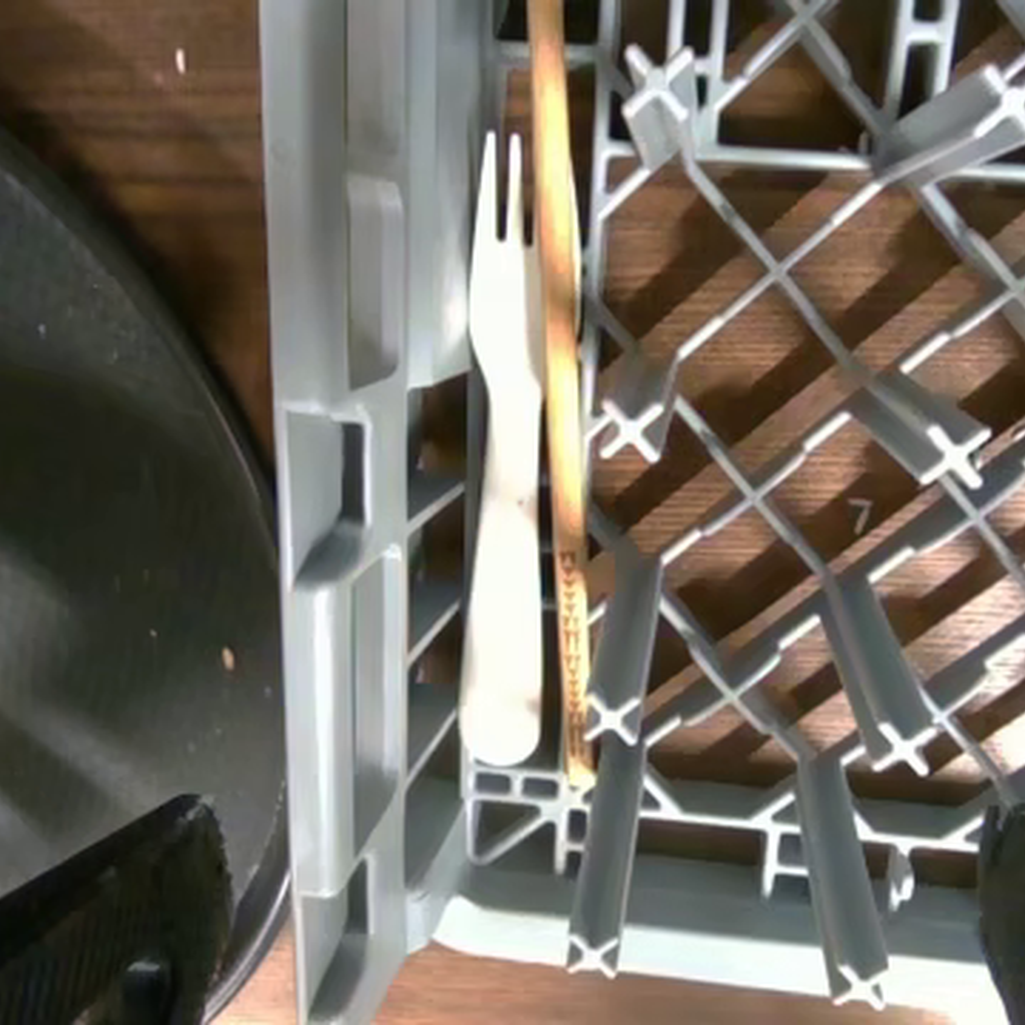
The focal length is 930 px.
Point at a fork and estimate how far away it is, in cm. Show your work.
Location: (505, 656)
Edges: (499, 764), (515, 135)
Span in pixels = sqrt((515 - 499)^2 + (764 - 135)^2) = 629 px
True span ≈ 16.5 cm
Depth = focal length * true span / span in pixels = 930 * 16.5 / 629 = 24.4 cm
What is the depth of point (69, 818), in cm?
30.5
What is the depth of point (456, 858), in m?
0.27
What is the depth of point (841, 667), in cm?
20.3
